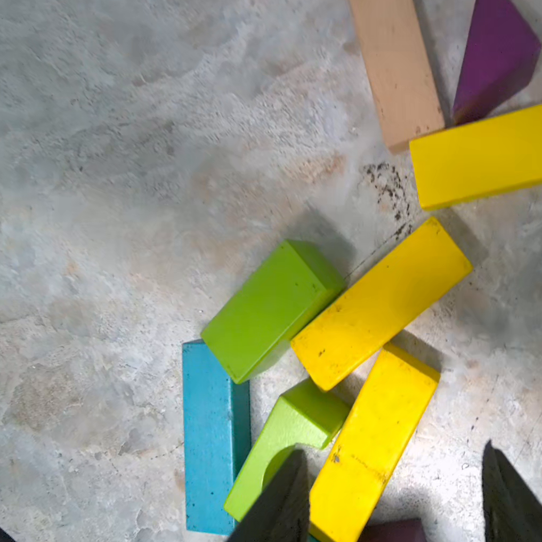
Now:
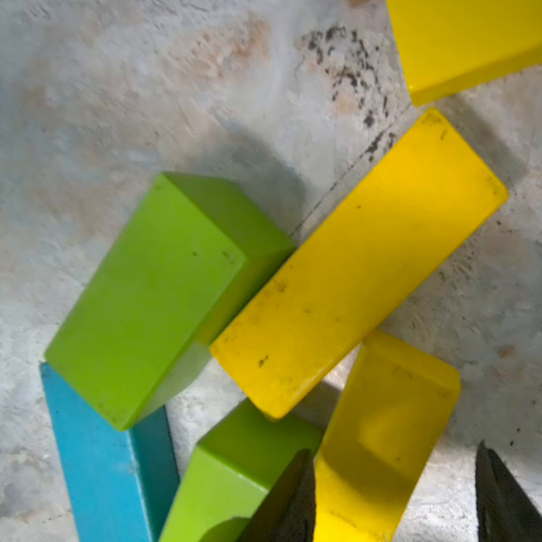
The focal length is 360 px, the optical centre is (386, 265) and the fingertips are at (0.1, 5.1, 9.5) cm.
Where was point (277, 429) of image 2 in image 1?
[325, 399]
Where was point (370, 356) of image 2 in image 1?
[386, 358]
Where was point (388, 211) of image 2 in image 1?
[404, 270]
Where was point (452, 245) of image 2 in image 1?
[439, 294]
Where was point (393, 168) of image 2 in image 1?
[408, 246]
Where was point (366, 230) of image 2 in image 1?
[390, 280]
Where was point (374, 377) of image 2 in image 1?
[387, 371]
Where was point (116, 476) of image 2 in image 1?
[218, 421]
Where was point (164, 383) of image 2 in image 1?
[264, 359]
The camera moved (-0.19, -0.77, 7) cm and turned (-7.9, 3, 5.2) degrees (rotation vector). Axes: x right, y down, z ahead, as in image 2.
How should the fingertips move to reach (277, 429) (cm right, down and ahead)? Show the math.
Match in image 1: (325, 399)
Lens distortion: small
With the camera's turn undone = (325, 399) rotated by (7.9, -3, -5.2) degrees = (318, 351)
Parallax in y = 351 − 429 = -78 px
Pixels from centre = 351 − 265 = 86 px
Depth = (focal length × move down − pixels from centre × move ahead) ÷ parallax = (360 × (-0.77) − 86 × 7) ÷ (-78) = (-277.2 − 602) ÷ (-78) = -879.2 ÷ (-78) = 11.3 cm
Right of the camera ≈ -3.4 cm
Down from the camera ≈ 4.8 cm
Offset = (right, down, depth) − fingertips = (-3.4, 4.8, 11.3) − (0.1, 5.1, 9.5) = (-3.5, -0.3, 1.8) cm
Between the fingers? no
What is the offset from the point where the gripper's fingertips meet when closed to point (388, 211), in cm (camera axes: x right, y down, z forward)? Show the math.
Match in image 1: (404, 270)
Lens distortion: small
With the camera's turn undone = (404, 270) rotated by (7.9, -3, -5.2) degrees = (383, 219)
Parallax in y = 219 − 211 = 8 px, too small to triangulate
Estimated depth ≈ 9.3 cm
Right of the camera = (x − centre x) × depth ÷ focal length = (388 − 386) × 9.3 ÷ 360 = 0.1 cm
Down from the camera = (y − centre y) × depth ÷ focal length = (211 − 265) × 9.3 ÷ 360 = -1.4 cm
Offset = (right, down, depth) − fingertips = (0.1, -1.4, 9.3) − (0.1, 5.1, 9.5) = (0.0, -6.5, -0.2) cm
Between the fingers? no
